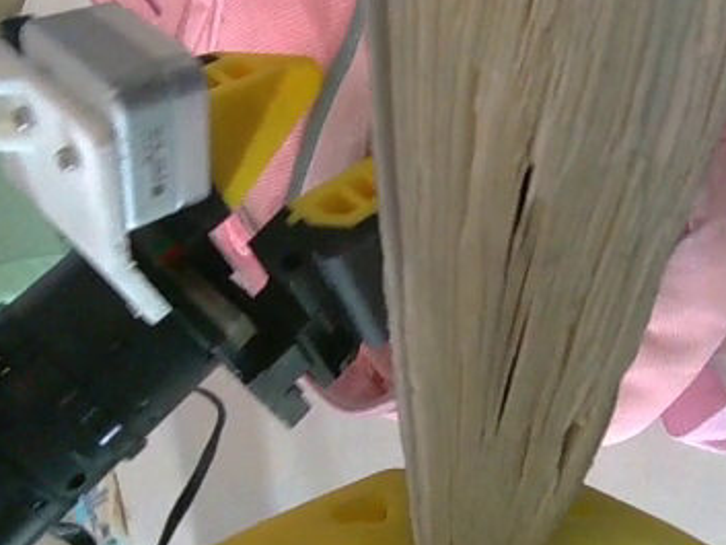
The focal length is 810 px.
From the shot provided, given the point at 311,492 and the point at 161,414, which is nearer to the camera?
the point at 161,414

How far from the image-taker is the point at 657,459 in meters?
0.295

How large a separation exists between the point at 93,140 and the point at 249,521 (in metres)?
0.432

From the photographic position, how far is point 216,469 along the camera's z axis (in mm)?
591

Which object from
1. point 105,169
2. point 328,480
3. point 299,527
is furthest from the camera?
point 328,480

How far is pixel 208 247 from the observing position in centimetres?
23.3

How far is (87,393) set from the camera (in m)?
0.229

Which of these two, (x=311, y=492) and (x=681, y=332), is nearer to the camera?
(x=681, y=332)

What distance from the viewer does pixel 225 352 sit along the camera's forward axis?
0.225 metres

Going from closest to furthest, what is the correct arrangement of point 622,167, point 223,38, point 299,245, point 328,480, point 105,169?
point 622,167 → point 105,169 → point 299,245 → point 223,38 → point 328,480

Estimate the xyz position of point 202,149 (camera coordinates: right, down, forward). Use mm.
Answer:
(-40, -32, 209)

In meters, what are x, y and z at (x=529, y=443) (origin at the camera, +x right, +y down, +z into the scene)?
(0.013, 0.013, 0.063)

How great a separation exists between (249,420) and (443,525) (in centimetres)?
48.6

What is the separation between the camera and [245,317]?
222 mm

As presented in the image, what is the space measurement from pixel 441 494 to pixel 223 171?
221 mm

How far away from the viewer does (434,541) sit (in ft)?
0.222

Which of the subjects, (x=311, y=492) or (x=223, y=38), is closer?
(x=223, y=38)

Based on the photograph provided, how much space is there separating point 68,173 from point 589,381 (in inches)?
6.14

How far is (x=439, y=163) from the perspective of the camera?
2.14 inches

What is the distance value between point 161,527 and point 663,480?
0.497m

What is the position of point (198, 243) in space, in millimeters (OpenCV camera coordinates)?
(-45, -8, 230)

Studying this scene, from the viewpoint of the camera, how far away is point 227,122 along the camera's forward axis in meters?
0.269
